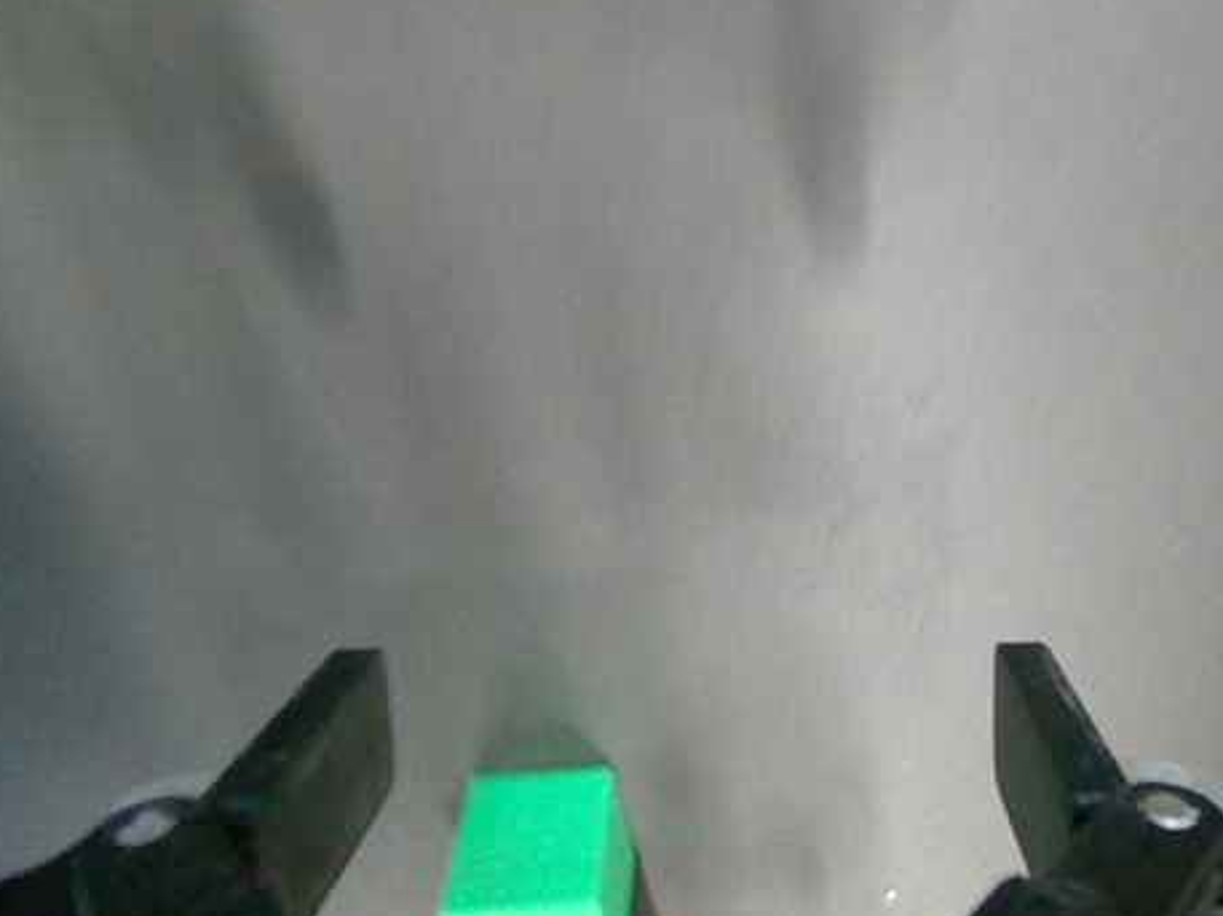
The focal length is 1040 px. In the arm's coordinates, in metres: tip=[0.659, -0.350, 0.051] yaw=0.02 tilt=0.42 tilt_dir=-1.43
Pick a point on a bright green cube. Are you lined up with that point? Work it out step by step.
Bright green cube: at (541, 874)
Where the gripper would land: (693, 486)
Error right in the picture ≈ -0.036 m
Error up in the picture ≈ -0.074 m
Picture right, in the arm's axes = (cos(yaw), sin(yaw)) = (cos(0.02), sin(0.02)) = (1.000, 0.020)
Picture up, in the arm's axes = (-sin(yaw), cos(yaw)) = (-0.020, 1.000)
Move = error right · picture right + error up · picture up = -0.036 · (1.000, 0.020) + (-0.074) · (-0.020, 1.000) = (-0.035, -0.075) m
New position = tip + move = (0.659, -0.350) + (-0.035, -0.075) = (0.624, -0.425) m
Length of the move = √((-0.035)² + (-0.075)²) = 0.083 m
Lined up (within 0.02 m)? 0.083 ≥ 0.02, so no
